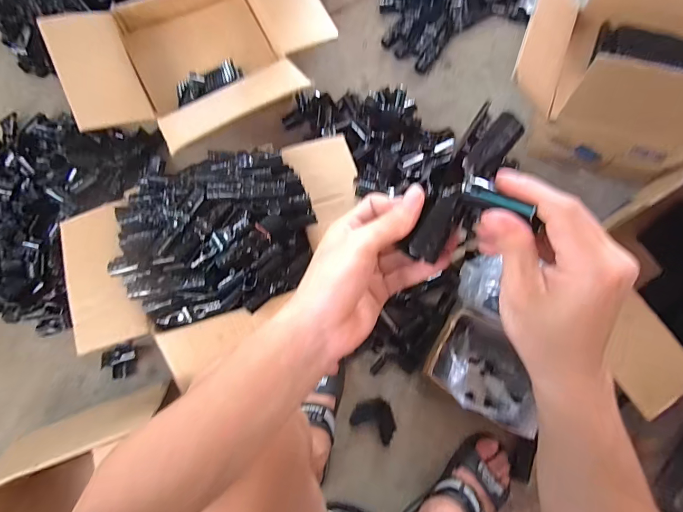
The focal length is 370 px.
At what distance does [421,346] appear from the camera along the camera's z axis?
745 mm

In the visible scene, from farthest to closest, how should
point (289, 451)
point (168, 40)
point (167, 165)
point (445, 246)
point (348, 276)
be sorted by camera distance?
point (168, 40) → point (167, 165) → point (289, 451) → point (445, 246) → point (348, 276)

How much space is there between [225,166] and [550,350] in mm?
595

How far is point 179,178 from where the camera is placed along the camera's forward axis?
0.680m

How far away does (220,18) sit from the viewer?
0.878 m

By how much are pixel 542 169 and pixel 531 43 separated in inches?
10.76

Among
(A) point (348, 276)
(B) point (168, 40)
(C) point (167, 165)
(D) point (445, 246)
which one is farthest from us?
(B) point (168, 40)

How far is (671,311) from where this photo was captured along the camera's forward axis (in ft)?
2.550

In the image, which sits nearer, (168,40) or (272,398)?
(272,398)

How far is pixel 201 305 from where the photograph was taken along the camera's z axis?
2.169 ft

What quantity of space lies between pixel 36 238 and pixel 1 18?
0.607m

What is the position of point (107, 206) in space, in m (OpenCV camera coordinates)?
(-0.432, -0.092, 0.693)

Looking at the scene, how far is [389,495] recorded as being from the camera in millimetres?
701

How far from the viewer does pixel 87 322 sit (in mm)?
676

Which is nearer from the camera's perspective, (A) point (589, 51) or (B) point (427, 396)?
(B) point (427, 396)

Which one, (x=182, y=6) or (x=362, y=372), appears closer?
(x=362, y=372)

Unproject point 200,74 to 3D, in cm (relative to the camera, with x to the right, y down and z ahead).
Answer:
(-30.9, -39.9, 82.3)

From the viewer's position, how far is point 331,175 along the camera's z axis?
0.732 meters

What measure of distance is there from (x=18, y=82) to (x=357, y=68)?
87.1 cm

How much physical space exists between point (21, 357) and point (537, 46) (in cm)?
122.0

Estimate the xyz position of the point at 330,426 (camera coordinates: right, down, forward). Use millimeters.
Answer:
(-21, 308, 677)

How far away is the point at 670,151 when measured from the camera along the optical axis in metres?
0.749

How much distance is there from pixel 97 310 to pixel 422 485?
67.8cm
